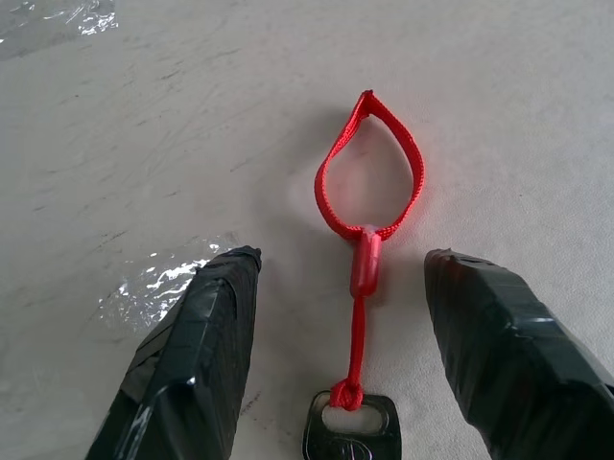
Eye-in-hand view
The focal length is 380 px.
Say which is more distant from the camera: the red keychain at (369,211) or the spot at (431,28).
Answer: the spot at (431,28)
Say which is more distant from the camera: the spot at (124,311) or the spot at (363,69).
Answer: the spot at (363,69)
Measure how far the spot at (431,28) and the red keychain at (369,211) are from each other.
Answer: roughly 3.1 inches
The spot at (242,180) is how far from the camera?
Answer: roughly 4.8 inches
Please tell me the depth of the spot at (504,103) as seen from the camera.
Answer: roughly 4.8 inches
Measure the spot at (116,223) to the spot at (124,311), straight line.
Answer: roughly 1.2 inches
Range to the spot at (368,122)?
Answer: roughly 4.9 inches
What's the depth of the spot at (116,223) in this frame?
Answer: roughly 4.7 inches
